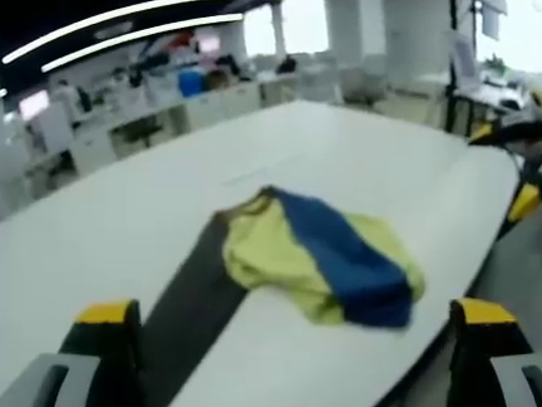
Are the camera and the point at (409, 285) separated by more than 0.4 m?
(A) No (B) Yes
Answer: A
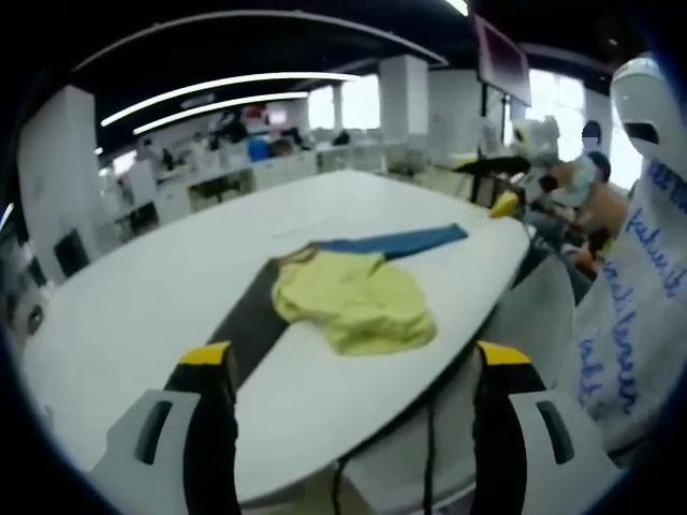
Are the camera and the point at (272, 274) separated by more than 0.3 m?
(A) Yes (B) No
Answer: A
